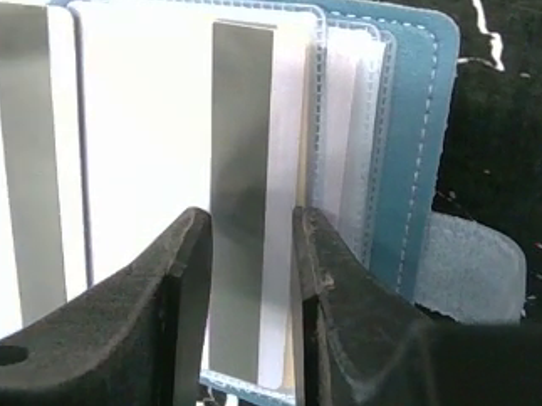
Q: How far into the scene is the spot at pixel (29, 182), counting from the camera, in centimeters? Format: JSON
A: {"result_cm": 17.4}
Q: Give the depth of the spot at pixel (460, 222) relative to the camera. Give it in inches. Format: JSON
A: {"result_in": 5.7}
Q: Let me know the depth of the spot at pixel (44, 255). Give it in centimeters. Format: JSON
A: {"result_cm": 18.2}
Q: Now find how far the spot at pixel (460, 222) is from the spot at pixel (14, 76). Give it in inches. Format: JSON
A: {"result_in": 4.0}
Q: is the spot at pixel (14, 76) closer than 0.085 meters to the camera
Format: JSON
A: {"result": false}
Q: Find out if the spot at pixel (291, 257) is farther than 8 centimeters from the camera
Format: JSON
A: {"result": true}
